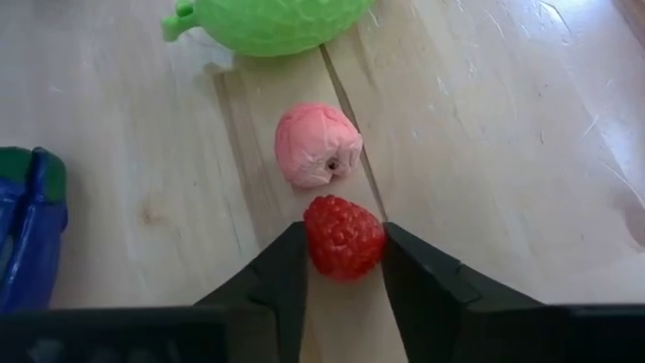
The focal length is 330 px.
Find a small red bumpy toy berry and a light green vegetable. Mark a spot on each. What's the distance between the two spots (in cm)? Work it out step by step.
Small red bumpy toy berry: pixel (343, 237), depth ≈ 9.6 cm
Light green vegetable: pixel (277, 21), depth ≈ 10.0 cm
Gap across the image ≈ 6.8 cm
Depth gap = 10.0 - 9.6 = 0.4 cm
Straight-line distance = sqrt(gap across the image^2 + depth gap^2) = sqrt(6.8^2 + 0.4^2) = 6.8 cm
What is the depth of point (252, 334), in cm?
4.6
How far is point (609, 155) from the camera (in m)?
0.118
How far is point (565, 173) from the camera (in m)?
0.117
